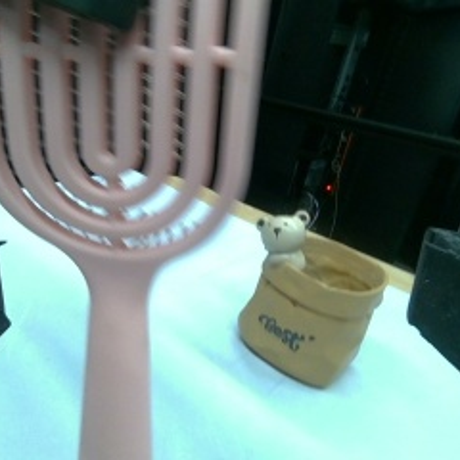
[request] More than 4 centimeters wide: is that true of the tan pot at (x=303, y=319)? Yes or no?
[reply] yes
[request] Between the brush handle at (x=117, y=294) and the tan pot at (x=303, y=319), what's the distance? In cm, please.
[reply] Straight line: 18.7 centimeters.
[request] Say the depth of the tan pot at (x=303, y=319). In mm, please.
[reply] It's roughly 257 millimeters from the lens.
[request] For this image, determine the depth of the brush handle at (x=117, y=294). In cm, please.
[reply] Looks like 10.1 centimeters.
